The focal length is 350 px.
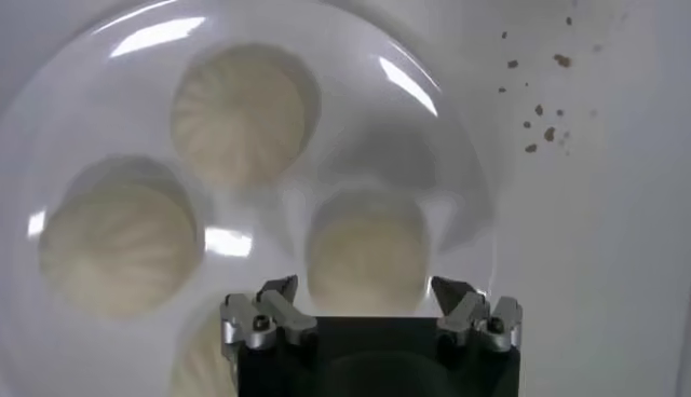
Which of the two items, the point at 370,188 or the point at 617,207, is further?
the point at 617,207

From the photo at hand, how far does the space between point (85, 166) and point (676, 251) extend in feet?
1.46

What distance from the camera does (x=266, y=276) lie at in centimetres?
24.4

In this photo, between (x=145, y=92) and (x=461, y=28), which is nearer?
(x=145, y=92)

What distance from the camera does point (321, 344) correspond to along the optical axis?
5.80 inches

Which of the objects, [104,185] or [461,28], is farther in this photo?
[461,28]

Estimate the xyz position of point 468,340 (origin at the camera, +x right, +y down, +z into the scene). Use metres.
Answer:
(0.051, 0.060, 0.152)

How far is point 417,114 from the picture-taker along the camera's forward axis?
0.784 ft

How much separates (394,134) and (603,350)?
251 millimetres

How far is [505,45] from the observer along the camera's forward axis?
0.841 ft

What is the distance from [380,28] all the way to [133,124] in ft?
0.57

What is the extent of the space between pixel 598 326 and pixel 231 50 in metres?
0.35

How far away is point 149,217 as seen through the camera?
0.748 ft

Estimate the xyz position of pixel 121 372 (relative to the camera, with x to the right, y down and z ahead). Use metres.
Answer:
(-0.153, 0.116, 0.235)

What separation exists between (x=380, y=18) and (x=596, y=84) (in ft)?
0.57

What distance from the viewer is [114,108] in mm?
212

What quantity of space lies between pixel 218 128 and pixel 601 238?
30.2 centimetres

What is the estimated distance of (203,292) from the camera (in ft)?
0.78

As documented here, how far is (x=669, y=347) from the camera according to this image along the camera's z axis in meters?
0.30

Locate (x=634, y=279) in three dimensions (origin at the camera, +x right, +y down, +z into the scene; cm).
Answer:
(23.4, 6.6, 28.8)

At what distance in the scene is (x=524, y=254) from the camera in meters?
0.27
